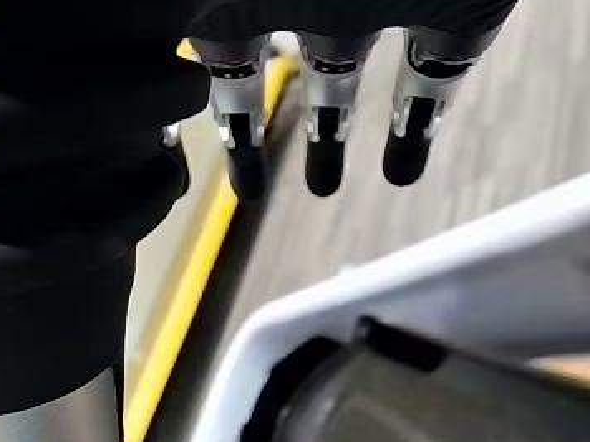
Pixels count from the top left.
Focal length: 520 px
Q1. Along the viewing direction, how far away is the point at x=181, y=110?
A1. It's 6.4 centimetres away.

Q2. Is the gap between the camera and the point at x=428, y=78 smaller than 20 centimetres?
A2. Yes.

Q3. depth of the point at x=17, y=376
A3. It's 6.8 centimetres away.

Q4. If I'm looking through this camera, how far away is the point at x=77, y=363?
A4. 7.1 centimetres, roughly.

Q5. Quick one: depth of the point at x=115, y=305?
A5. I'd say 7.2 centimetres.

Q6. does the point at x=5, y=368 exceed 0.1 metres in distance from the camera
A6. No.

